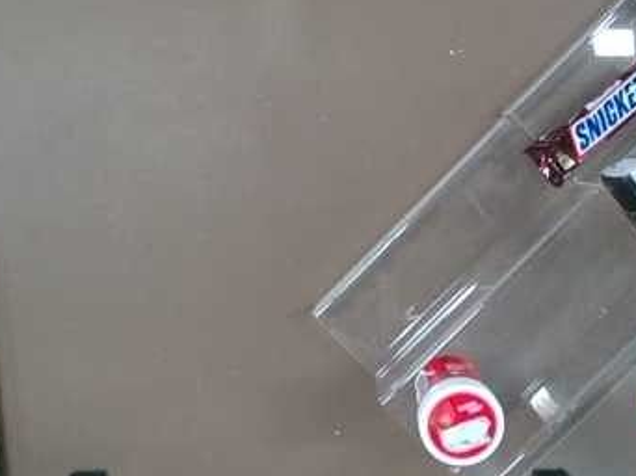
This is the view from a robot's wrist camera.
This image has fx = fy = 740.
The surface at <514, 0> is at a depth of 59.5 cm.
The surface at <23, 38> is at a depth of 62.2 cm.
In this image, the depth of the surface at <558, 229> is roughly 60.2 cm.
